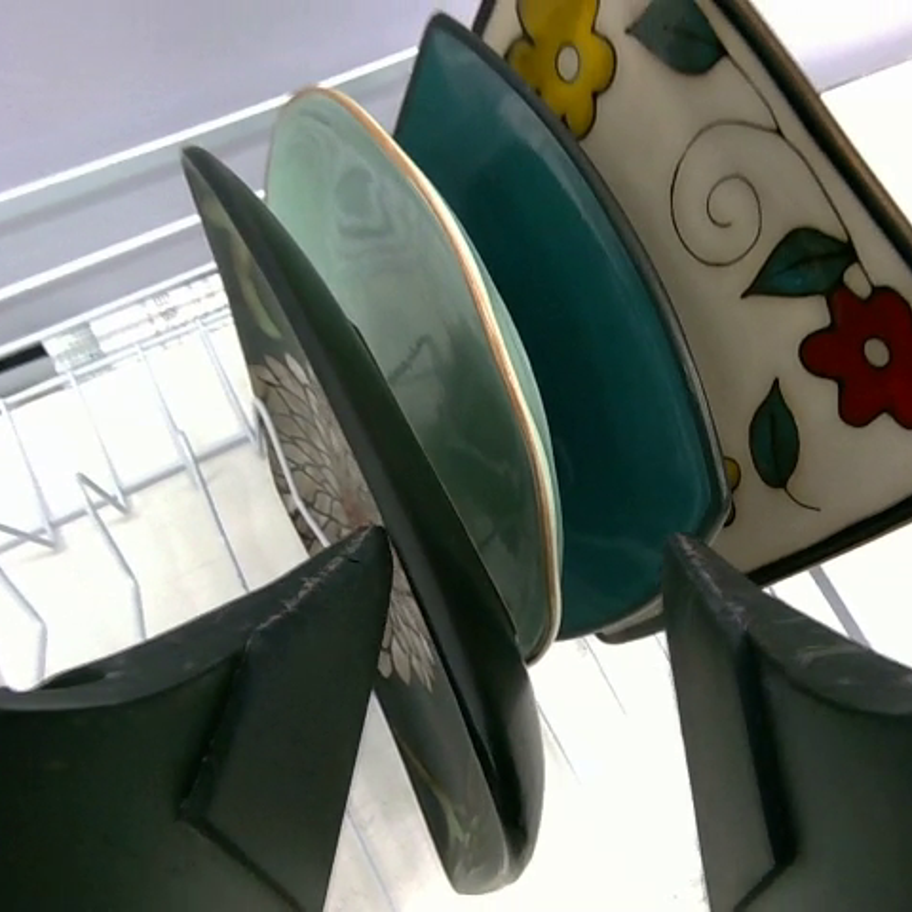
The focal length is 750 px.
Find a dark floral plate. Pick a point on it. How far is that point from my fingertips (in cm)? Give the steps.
Where the fingertips would meet: at (522, 547), depth ~ 14.9 cm
Dark floral plate: at (301, 327), depth ~ 15.6 cm
Ahead = object depth - fingertip depth = 15.6 - 14.9 = 0.7 cm
Right of the fingertips ~ -4.7 cm
Down from the fingertips ~ -4.5 cm
Total distance = sqrt(ahead**2 + right**2 + down**2) = sqrt(0.7**2 + (-4.7)**2 + (-4.5)**2) = 6.5 cm
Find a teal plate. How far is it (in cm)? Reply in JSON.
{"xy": [356, 204], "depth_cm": 19.4}
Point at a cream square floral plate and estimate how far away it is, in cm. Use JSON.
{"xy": [865, 399], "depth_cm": 19.0}
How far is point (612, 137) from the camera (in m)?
0.230
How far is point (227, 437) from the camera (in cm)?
34.1
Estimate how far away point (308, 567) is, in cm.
12.0
